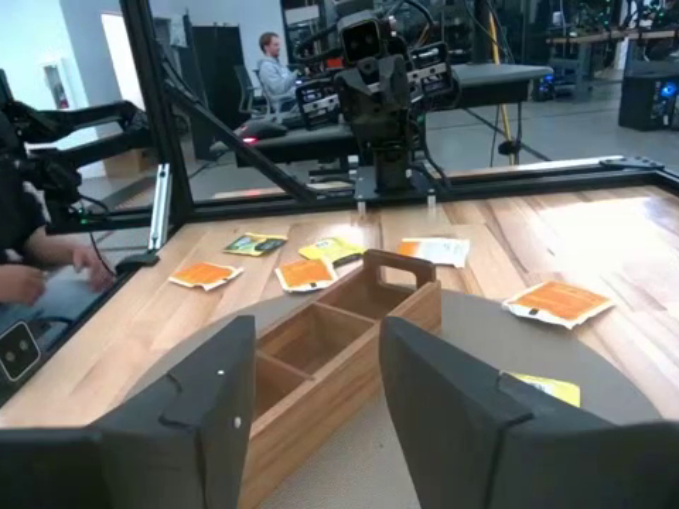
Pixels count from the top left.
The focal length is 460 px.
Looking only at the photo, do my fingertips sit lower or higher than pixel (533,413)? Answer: Higher.
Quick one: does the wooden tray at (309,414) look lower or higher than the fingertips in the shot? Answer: Lower.
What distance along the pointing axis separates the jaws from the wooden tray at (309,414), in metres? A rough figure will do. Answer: Roughly 0.14m.
